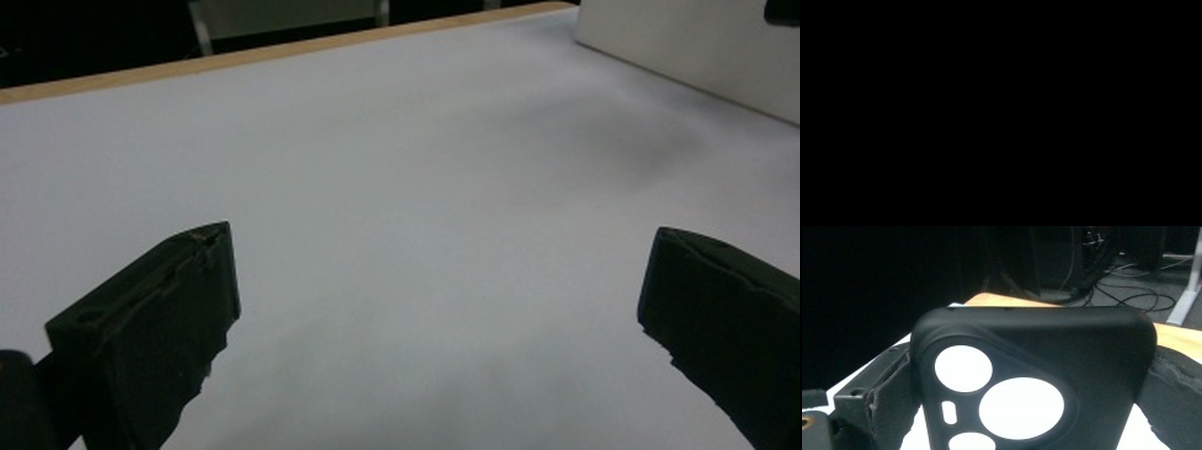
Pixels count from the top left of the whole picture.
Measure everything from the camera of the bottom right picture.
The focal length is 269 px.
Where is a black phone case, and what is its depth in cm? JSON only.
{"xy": [1030, 405], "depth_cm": 8.8}
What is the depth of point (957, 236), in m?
1.445
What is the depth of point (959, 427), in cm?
9.2
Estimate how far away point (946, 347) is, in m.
0.079
